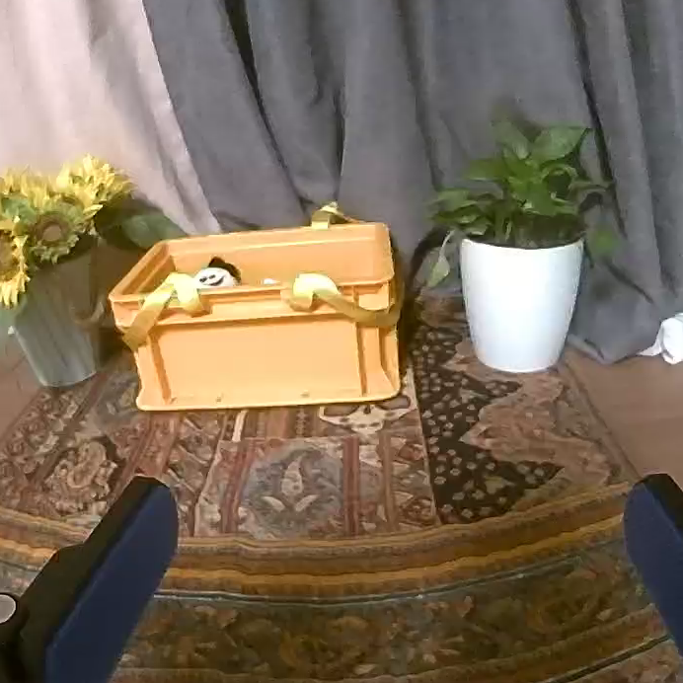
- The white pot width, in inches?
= 4.8
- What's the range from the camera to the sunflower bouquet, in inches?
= 21.2
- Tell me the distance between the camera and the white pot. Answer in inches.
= 25.1
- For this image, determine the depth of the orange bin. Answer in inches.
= 23.8
